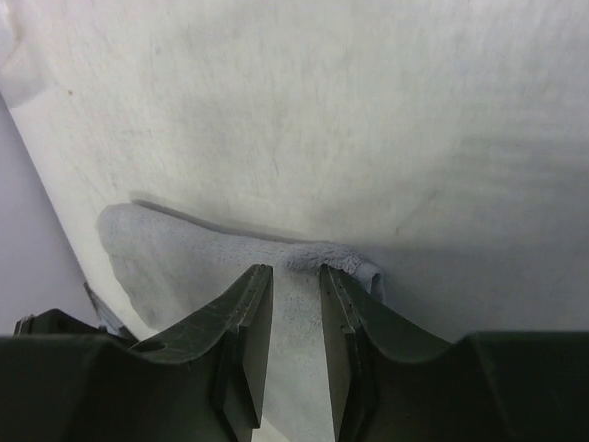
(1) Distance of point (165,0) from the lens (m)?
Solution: It's about 0.168 meters away.
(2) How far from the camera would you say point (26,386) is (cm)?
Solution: It's 3.0 centimeters away.
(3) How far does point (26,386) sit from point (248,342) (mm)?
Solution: The distance is about 59 millimeters.
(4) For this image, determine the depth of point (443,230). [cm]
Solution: 11.0 centimeters, roughly.
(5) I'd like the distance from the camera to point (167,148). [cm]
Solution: Close to 22.8 centimeters.
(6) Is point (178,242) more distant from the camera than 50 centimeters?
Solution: No
